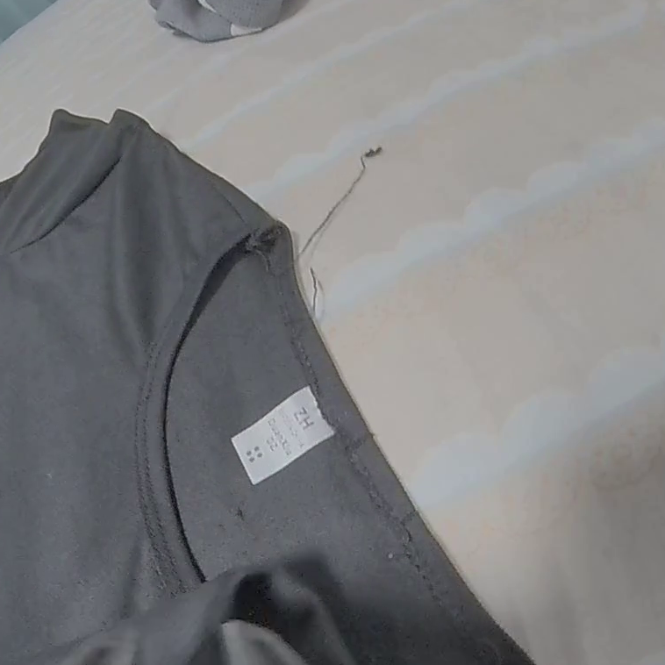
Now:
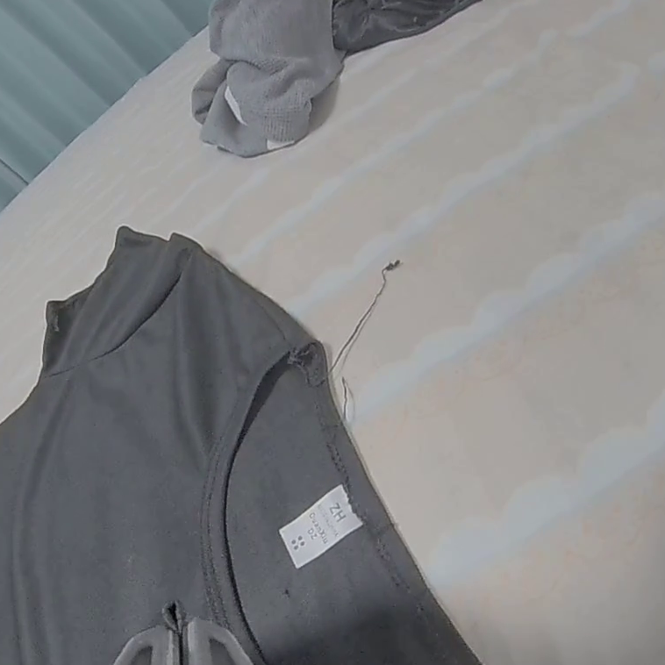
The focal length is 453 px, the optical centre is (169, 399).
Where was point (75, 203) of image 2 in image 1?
[9, 94]
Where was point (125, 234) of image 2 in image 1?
[60, 117]
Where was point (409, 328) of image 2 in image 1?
[391, 218]
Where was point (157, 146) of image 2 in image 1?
[105, 34]
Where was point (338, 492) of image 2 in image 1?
[304, 395]
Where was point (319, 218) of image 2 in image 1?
[288, 102]
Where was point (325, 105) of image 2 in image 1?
out of view
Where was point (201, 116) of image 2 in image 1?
[157, 0]
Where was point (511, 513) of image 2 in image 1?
[512, 430]
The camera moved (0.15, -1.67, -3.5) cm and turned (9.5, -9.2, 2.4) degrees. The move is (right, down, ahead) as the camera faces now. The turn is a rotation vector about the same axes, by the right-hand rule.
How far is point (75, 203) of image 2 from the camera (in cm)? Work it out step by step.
Match in image 1: (9, 94)
Lens distortion: too large to triangulate
Depth: about 69.9 cm
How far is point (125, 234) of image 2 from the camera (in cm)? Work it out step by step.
Match in image 1: (60, 117)
Lens distortion: too large to triangulate
Depth: about 42.1 cm
